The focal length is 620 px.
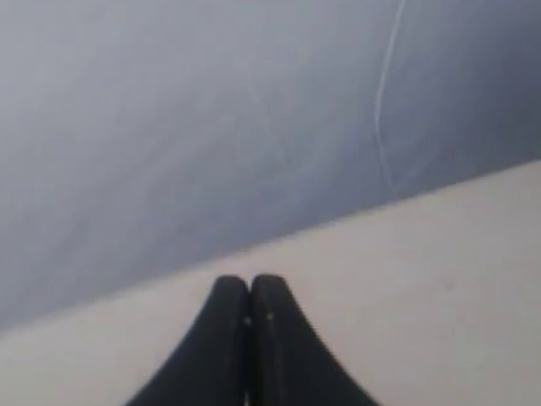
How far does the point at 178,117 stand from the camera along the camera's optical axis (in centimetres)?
62.0

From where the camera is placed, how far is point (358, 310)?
1.674ft

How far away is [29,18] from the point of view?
555 millimetres

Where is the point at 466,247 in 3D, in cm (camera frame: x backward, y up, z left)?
(-54.7, -3.8, -17.0)

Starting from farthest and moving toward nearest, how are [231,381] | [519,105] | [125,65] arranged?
[519,105]
[125,65]
[231,381]

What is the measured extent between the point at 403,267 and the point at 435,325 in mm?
84

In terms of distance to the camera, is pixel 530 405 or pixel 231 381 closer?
pixel 231 381

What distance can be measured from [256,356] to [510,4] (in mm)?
645

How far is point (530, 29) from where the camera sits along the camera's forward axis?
65.7 centimetres

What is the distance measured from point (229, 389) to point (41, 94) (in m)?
0.563

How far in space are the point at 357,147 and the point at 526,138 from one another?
199 millimetres

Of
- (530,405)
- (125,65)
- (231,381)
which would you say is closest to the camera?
(231,381)

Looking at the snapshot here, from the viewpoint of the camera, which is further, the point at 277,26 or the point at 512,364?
the point at 277,26

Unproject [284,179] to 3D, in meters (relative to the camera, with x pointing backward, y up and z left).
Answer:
(-0.671, 0.025, -0.016)

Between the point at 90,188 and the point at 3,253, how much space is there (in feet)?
0.375

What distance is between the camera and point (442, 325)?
46.7 cm

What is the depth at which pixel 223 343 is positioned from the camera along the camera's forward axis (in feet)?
0.296

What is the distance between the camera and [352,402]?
7.7 cm

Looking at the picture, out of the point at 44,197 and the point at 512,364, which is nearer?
the point at 512,364

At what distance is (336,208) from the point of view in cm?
69.8

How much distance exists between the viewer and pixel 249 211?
67.7 centimetres

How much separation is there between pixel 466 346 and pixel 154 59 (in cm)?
37.6

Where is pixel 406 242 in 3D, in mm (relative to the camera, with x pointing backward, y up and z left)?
(-581, -36, -126)
